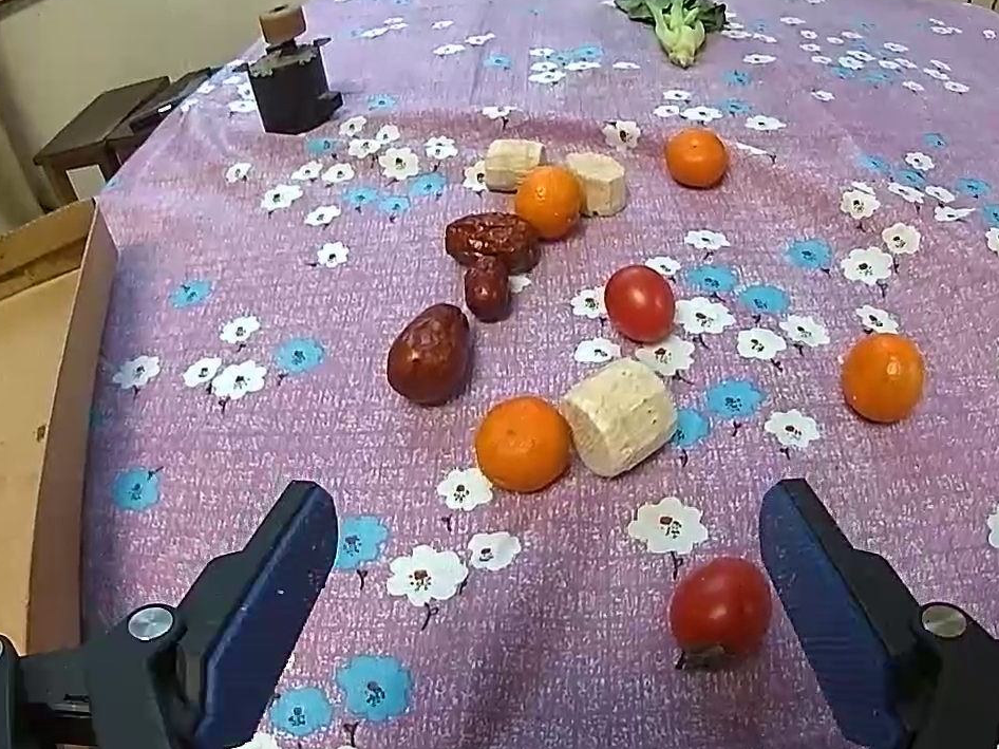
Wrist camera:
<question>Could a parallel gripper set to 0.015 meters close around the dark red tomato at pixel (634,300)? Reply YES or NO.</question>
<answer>NO.</answer>
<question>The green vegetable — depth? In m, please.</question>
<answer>0.517 meters.</answer>
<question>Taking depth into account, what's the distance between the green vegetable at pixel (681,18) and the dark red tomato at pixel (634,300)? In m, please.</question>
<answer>0.367 meters.</answer>
